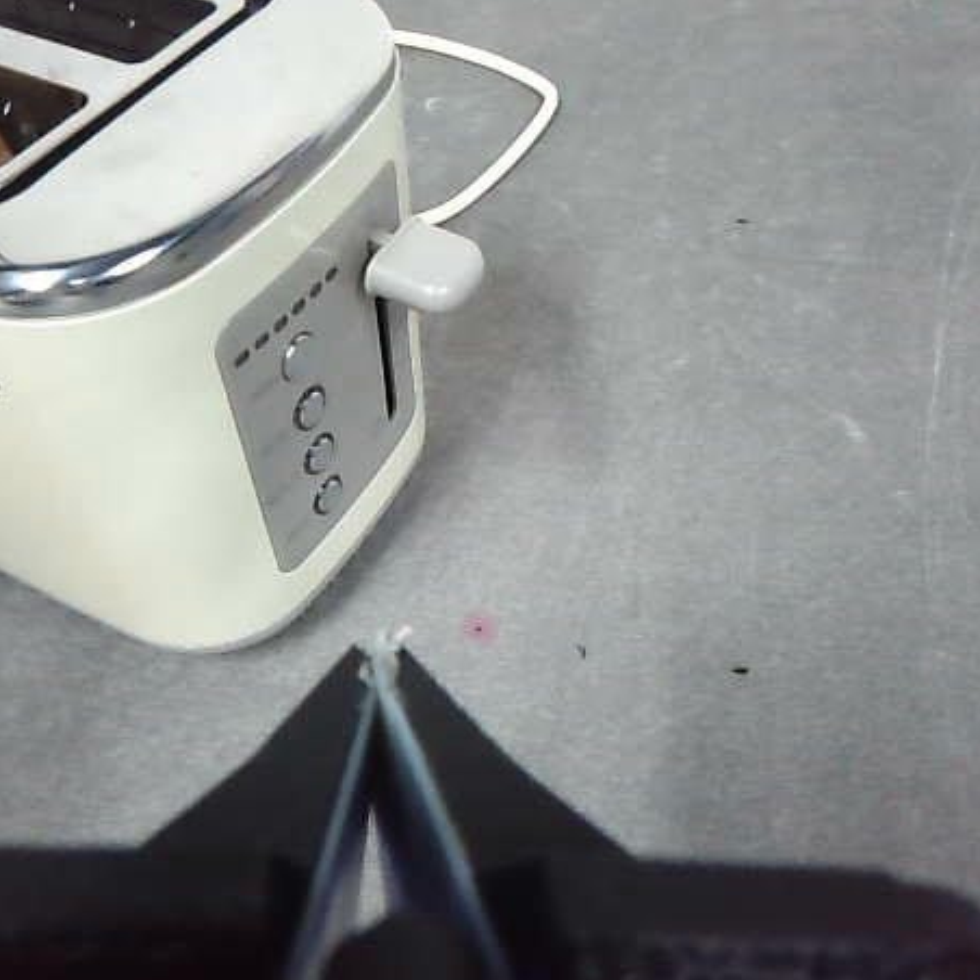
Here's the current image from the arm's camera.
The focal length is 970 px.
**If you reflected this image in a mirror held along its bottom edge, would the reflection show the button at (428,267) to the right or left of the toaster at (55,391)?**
right

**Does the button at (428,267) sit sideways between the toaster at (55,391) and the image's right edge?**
yes

